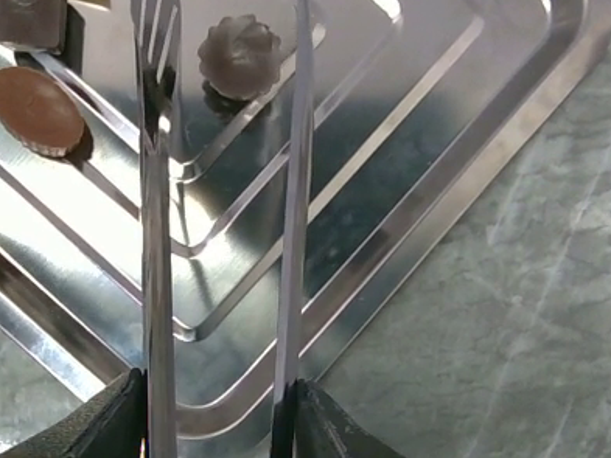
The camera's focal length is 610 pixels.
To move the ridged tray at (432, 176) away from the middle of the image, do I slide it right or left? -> right
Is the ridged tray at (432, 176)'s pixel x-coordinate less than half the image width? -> no
